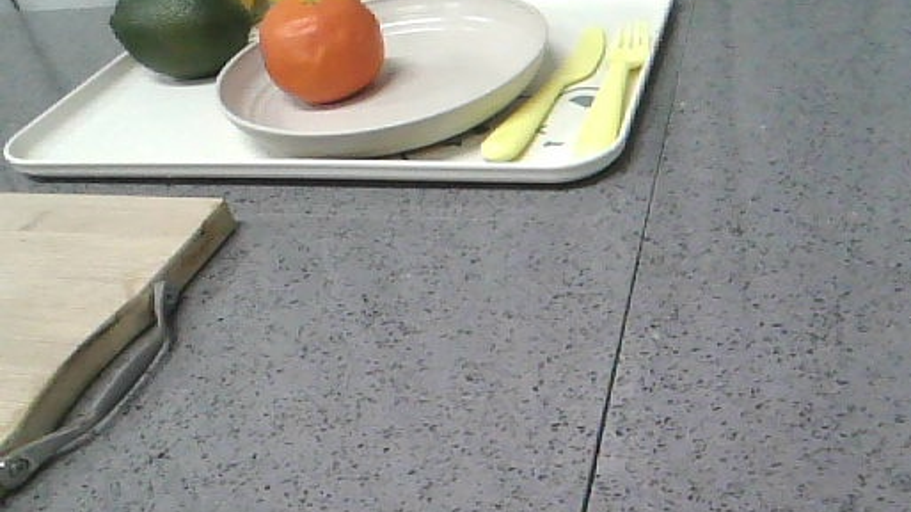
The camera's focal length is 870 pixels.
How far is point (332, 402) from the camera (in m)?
0.348
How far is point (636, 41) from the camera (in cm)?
55.1
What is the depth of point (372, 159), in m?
0.490
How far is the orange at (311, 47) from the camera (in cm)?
51.5
